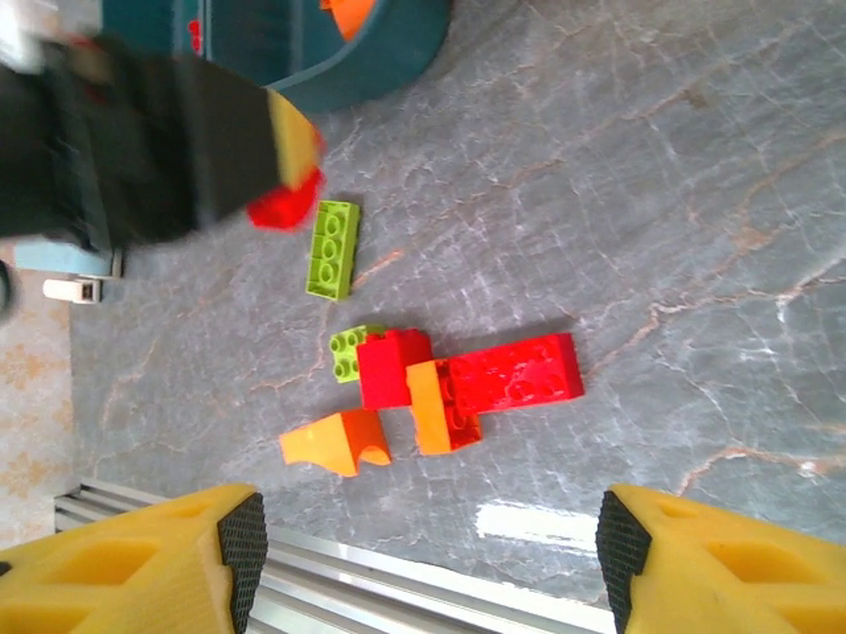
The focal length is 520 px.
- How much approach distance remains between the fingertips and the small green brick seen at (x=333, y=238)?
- Looks like 10.5 inches.
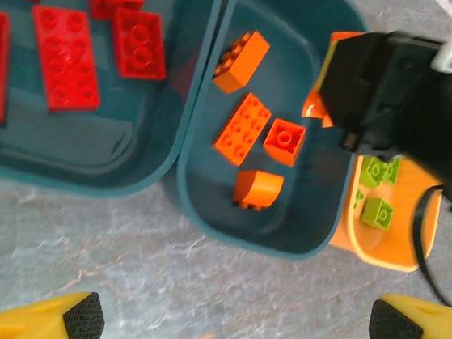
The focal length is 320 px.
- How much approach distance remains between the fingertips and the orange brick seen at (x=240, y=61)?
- Looks like 8.6 inches.
